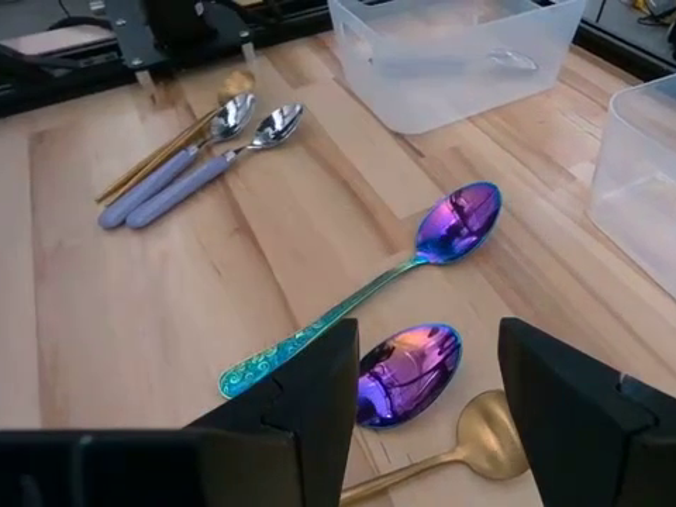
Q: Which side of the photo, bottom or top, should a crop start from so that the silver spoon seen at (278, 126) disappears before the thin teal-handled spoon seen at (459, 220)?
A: Top.
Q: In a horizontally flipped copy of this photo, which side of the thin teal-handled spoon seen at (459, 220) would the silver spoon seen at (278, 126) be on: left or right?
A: Right.
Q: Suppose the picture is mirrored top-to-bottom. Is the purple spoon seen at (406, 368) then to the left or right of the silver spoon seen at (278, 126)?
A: Right.
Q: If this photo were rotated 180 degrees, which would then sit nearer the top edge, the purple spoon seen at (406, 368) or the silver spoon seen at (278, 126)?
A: The purple spoon.
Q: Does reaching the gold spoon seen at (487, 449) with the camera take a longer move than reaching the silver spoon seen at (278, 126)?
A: No.
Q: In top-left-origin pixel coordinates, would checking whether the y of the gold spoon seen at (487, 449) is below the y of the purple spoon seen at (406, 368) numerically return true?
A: No.
